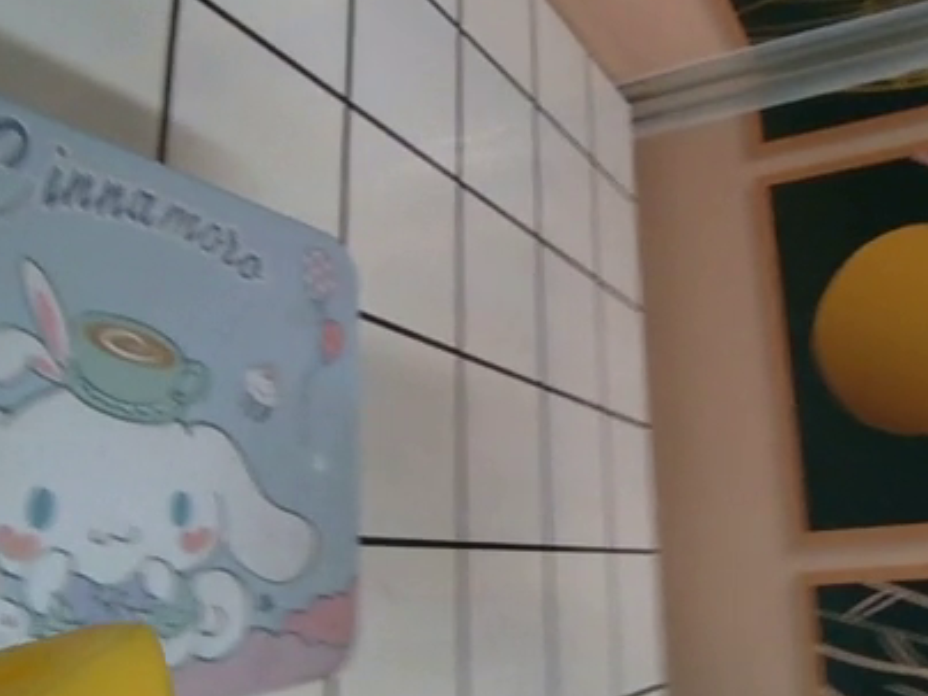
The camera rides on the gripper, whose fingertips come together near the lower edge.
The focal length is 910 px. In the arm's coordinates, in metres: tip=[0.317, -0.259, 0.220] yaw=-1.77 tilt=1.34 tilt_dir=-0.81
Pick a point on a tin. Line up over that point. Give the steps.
Tin: pixel (79, 423)
Where the gripper would land: left of the picture
Offset right in the picture ≈ 0.030 m
Offset up in the picture ≈ 0.057 m
Picture right, in the arm's axes = (cos(yaw), sin(yaw)) = (cos(-1.77), sin(-1.77)) = (-0.198, -0.980)
Picture up, in the arm's axes = (-sin(yaw), cos(yaw)) = (0.980, -0.198)
Move = offset right × picture right + offset up × picture up = 0.030 × (-0.198, -0.980) + 0.057 × (0.980, -0.198) = (0.050, -0.041) m
Target = tip + move = (0.317, -0.259) + (0.050, -0.041) = (0.367, -0.300) m
Distance to move = √(0.050² + (-0.041)²) = 0.065 m
Lined up before moving (within 0.02 m)? 0.065 ≥ 0.02, so no
